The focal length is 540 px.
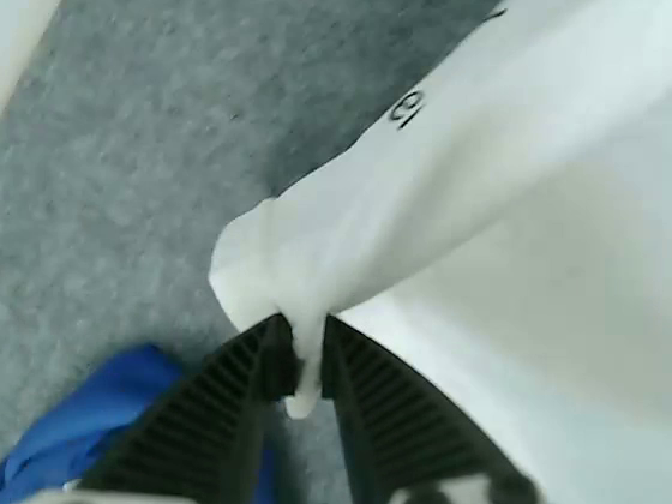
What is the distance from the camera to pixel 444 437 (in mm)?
90

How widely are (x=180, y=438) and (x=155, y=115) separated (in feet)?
0.575

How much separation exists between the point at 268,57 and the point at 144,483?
0.172 meters

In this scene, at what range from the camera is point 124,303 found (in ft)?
0.802

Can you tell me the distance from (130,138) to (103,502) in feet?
0.632

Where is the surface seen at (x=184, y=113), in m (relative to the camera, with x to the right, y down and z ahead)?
(-0.064, -0.058, 0.227)

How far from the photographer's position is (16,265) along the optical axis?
265 millimetres

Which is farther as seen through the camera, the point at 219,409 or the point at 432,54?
the point at 432,54

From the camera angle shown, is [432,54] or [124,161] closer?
[432,54]

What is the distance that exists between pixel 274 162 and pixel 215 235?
4.0 centimetres

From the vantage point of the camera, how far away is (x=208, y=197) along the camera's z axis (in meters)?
0.226

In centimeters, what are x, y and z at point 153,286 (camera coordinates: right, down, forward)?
(-8.0, 1.5, 23.8)

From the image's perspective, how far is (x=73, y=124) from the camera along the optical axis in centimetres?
24.8

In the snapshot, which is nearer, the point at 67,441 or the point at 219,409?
the point at 219,409

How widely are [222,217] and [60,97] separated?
0.101 m

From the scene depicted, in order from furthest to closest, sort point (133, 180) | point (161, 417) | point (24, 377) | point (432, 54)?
point (24, 377), point (133, 180), point (432, 54), point (161, 417)

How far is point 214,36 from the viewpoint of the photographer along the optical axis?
22.0cm

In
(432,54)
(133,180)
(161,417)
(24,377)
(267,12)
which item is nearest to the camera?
(161,417)

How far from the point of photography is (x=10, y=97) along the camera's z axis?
10.22 inches

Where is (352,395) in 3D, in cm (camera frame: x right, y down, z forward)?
(0.3, 2.7, 10.4)

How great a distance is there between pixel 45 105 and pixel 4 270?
0.277 feet

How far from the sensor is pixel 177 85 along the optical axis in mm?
228

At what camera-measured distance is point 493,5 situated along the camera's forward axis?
0.601 ft
